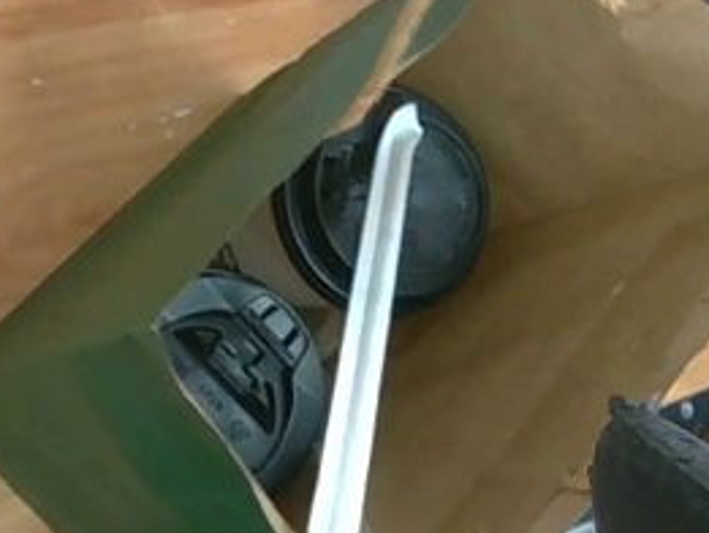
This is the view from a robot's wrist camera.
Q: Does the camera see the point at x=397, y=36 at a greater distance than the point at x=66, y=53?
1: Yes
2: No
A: 2
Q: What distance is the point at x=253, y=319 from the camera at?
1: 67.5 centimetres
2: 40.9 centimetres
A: 2
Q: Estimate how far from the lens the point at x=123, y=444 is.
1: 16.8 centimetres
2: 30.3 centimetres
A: 2
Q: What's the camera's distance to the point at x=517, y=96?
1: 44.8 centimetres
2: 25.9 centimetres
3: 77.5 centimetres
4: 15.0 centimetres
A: 1
